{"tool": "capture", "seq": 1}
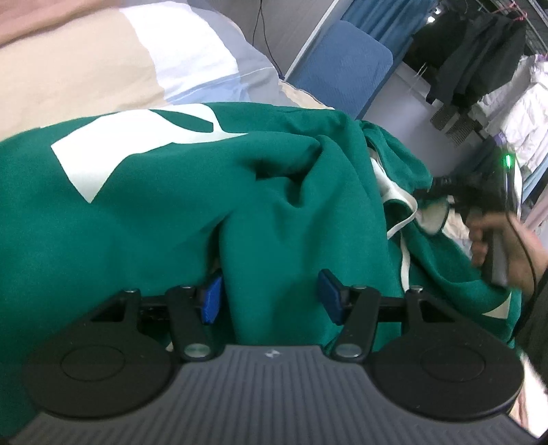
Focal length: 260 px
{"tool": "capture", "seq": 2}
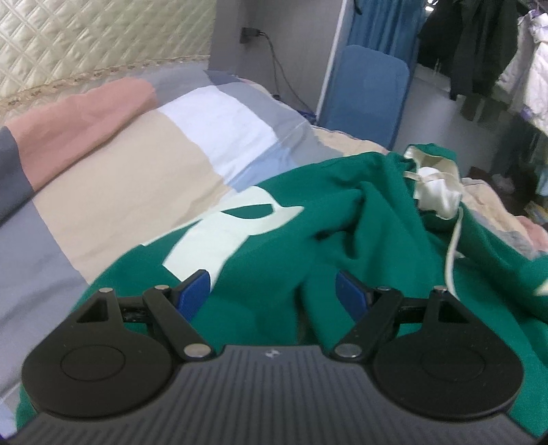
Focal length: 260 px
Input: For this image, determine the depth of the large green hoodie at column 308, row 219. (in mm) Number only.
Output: 278
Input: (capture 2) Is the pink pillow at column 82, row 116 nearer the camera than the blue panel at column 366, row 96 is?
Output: yes
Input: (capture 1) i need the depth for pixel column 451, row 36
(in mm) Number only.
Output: 1013
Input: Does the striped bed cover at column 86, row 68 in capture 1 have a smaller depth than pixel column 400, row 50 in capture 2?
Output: yes
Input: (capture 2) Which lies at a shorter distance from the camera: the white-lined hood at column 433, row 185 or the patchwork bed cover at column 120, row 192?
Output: patchwork bed cover
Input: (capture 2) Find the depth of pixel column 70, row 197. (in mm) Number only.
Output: 229
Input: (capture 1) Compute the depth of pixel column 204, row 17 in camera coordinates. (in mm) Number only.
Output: 367
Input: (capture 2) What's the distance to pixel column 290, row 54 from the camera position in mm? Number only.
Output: 1157
